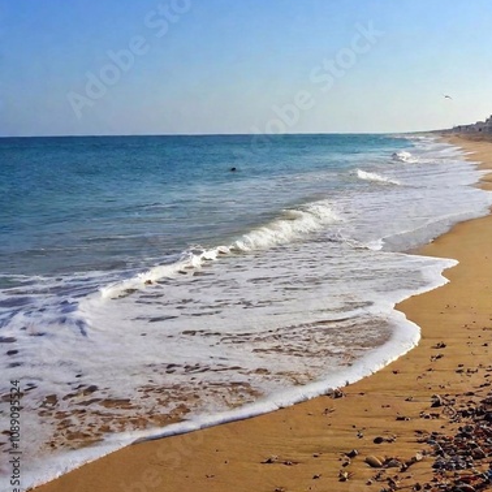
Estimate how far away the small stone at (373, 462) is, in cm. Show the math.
Endpoints: (365, 458), (382, 465)
True span ~ 13.4 cm
Span in pixels = sqrt((382 - 365)**2 + (465 - 458)**2) = 18 px
Focal length ~ 610 px
Distance from the camera = focal length * true span / span in pixels = 610 * 13.4 / 18 = 454.1 cm
